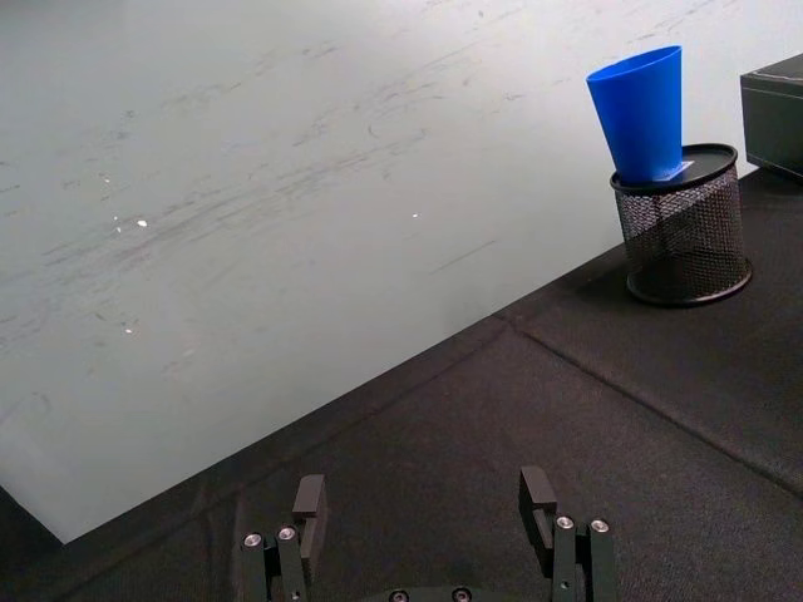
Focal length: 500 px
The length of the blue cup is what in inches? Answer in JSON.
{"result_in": 3.7}
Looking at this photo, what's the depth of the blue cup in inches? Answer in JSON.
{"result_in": 13.0}
